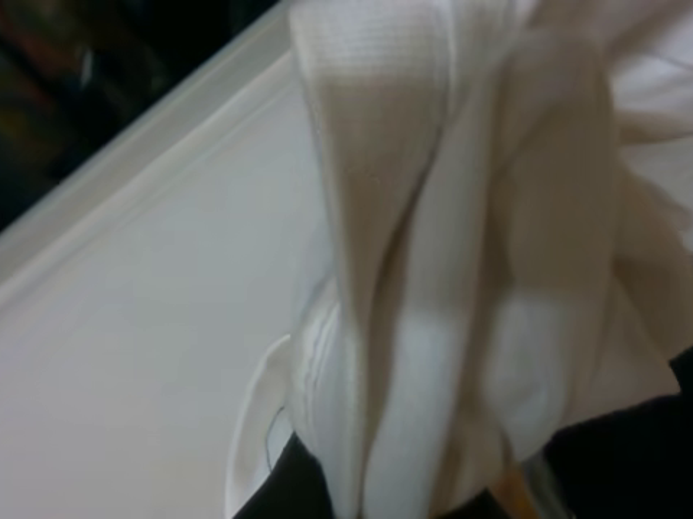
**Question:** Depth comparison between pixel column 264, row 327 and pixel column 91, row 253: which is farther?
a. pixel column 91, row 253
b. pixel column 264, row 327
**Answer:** b.

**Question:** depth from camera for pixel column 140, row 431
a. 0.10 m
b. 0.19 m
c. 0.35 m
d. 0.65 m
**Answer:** c.

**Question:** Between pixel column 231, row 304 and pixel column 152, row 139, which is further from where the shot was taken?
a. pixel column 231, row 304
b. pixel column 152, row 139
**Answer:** a.

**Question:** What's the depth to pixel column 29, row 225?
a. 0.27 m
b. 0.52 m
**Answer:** a.

